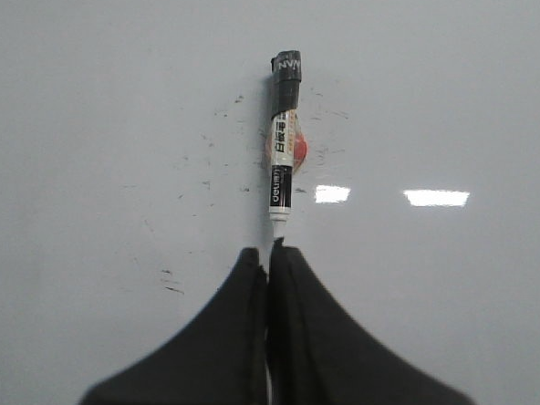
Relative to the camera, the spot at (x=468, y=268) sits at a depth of 32 centimetres.
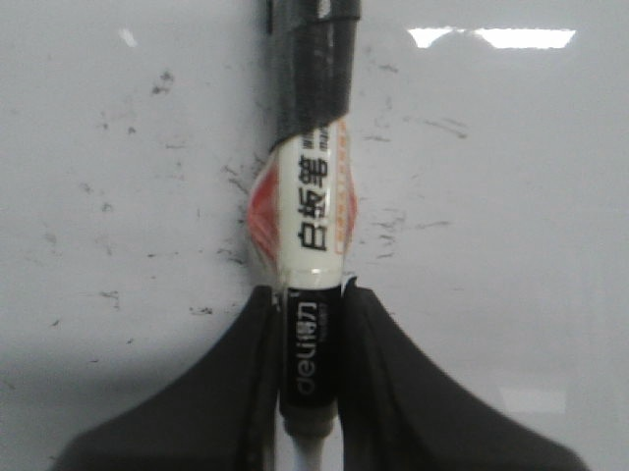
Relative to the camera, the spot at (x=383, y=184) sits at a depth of 13 centimetres.
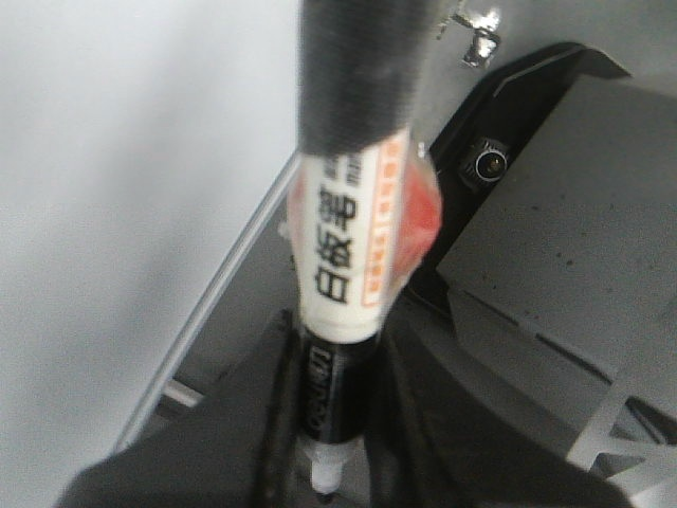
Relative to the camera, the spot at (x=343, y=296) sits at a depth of 9 centimetres.
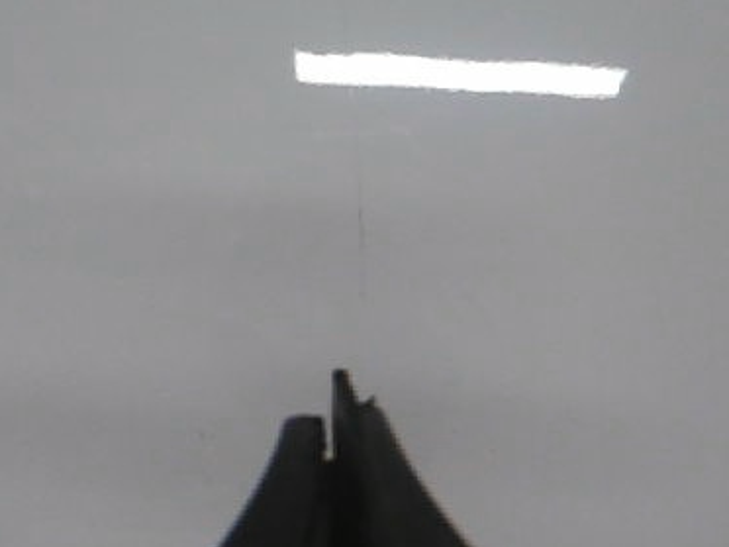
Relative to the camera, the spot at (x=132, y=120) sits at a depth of 31 centimetres.
